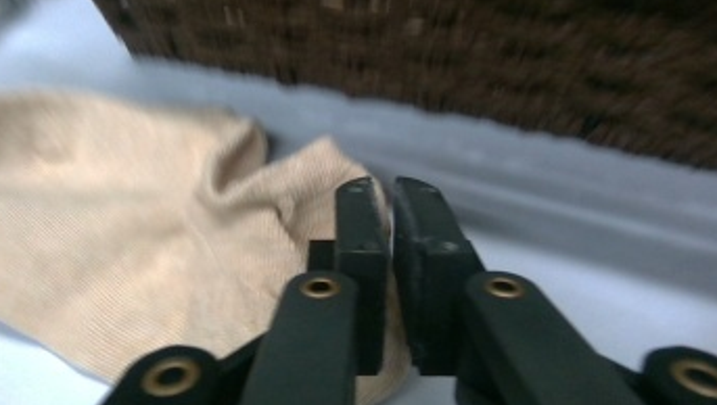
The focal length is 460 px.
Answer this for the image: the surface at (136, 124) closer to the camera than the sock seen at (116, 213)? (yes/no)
no

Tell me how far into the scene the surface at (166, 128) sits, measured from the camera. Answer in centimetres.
about 13.6cm

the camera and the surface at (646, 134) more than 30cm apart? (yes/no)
no

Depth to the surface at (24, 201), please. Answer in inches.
about 5.0in

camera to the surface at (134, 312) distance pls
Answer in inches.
about 3.9in

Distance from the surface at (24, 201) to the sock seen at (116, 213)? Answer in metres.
about 0.034m

